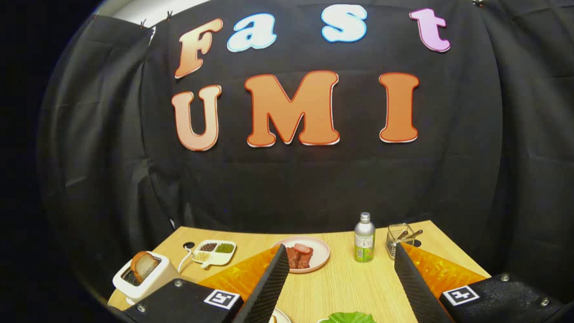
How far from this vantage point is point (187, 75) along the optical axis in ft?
2.911

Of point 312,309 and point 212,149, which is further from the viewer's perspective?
point 212,149

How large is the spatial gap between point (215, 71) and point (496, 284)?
3.421 ft

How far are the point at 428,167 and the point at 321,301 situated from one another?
0.680 meters

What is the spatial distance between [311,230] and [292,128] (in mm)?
514

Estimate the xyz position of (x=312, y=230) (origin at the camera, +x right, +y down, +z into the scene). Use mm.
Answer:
(99, 350, 894)

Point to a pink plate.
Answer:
[318,250]

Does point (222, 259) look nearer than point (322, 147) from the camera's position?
Yes

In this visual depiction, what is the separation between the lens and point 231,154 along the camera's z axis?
0.912 meters

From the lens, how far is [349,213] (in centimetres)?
82.8

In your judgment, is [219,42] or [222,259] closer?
[222,259]

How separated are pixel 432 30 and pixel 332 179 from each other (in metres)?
0.871

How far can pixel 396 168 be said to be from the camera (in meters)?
0.735

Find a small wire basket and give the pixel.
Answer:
(401,237)

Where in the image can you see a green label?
(362, 242)

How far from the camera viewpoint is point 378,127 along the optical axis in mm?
718

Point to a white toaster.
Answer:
(150, 282)

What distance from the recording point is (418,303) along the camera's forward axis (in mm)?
69

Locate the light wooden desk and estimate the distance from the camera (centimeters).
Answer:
[335,294], 44.3 centimeters

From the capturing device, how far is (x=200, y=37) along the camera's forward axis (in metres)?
0.825

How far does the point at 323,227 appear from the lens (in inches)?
34.44

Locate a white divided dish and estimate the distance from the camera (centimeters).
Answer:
(215, 251), 68.2 centimeters

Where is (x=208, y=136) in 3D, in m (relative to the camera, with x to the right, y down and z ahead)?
(-0.367, -0.129, 0.923)
